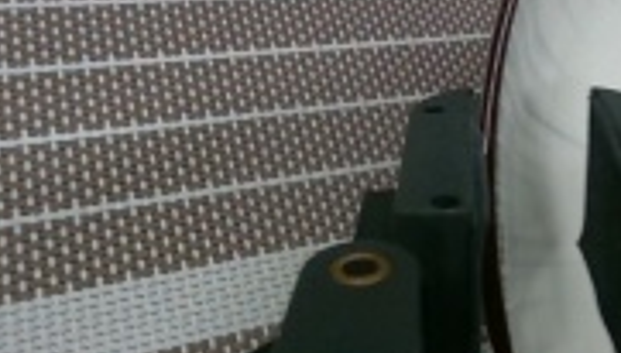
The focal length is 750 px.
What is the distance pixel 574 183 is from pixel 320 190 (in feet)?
0.15

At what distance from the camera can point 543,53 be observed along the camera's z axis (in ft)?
0.39

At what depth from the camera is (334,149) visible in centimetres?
13.9

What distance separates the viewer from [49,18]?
14.0 centimetres

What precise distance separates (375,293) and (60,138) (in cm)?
8.0

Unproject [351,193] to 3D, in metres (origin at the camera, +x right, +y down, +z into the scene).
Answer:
(0.008, 0.003, 0.137)

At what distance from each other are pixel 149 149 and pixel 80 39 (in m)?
0.02

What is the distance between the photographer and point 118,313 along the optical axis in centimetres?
12.2

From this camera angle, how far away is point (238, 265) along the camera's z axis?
12.8cm

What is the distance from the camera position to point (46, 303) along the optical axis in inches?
4.76

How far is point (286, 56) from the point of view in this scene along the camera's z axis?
0.477 feet

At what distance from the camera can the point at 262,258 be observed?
0.423 feet

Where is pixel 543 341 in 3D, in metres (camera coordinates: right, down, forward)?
(0.032, 0.023, 0.102)

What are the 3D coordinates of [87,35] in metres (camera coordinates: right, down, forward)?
(-0.038, -0.025, 0.140)

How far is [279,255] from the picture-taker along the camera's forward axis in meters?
0.13

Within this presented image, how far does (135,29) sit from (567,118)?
0.08 meters
